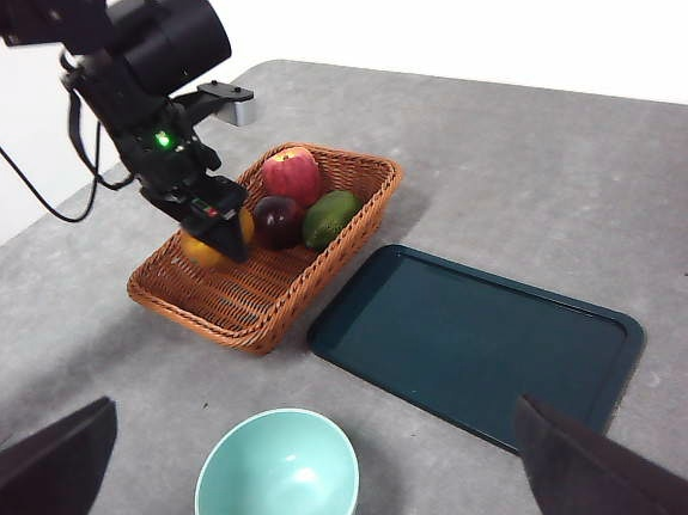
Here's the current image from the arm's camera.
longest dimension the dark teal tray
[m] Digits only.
0.272

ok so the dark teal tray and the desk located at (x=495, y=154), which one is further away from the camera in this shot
desk

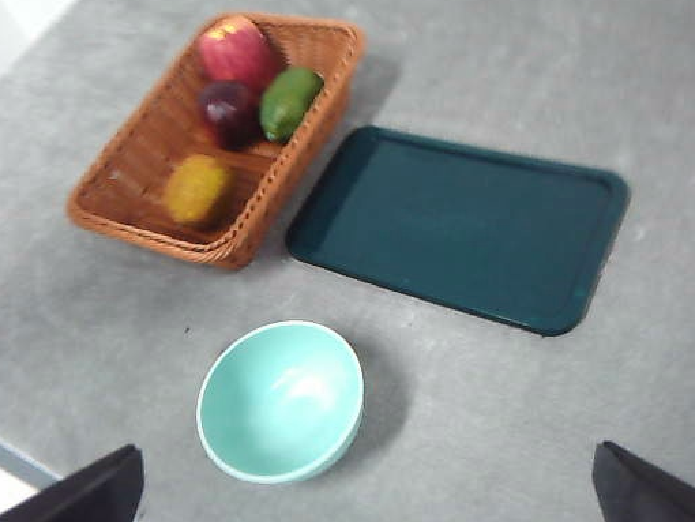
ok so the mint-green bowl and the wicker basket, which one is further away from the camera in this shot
wicker basket

